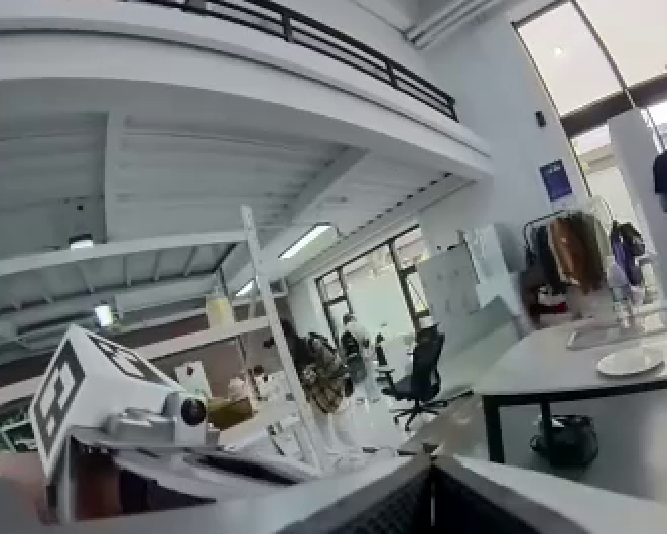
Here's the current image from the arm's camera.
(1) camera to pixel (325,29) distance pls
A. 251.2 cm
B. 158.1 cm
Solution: A
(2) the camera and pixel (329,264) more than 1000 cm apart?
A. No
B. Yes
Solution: A
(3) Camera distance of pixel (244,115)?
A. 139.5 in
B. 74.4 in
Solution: B
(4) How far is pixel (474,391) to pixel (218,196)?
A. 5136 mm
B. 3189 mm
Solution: B
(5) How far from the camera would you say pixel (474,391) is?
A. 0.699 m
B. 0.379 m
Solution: A
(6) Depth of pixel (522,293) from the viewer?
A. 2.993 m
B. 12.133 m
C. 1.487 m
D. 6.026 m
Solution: A
